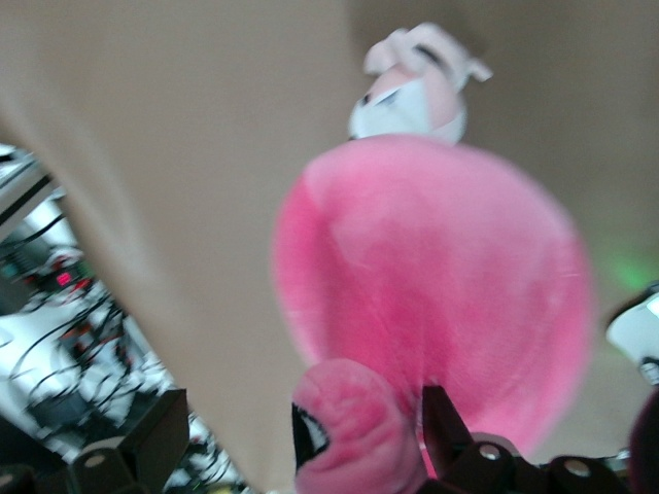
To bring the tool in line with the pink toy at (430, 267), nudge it right.
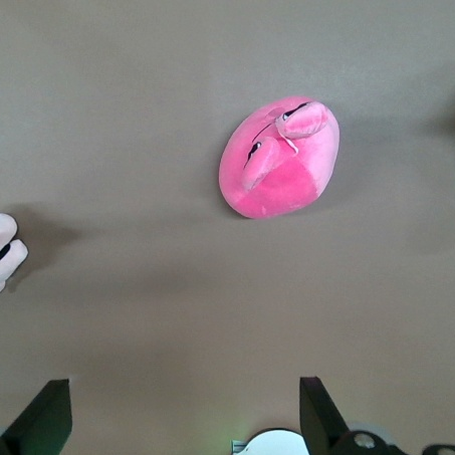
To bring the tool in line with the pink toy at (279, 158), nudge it right.
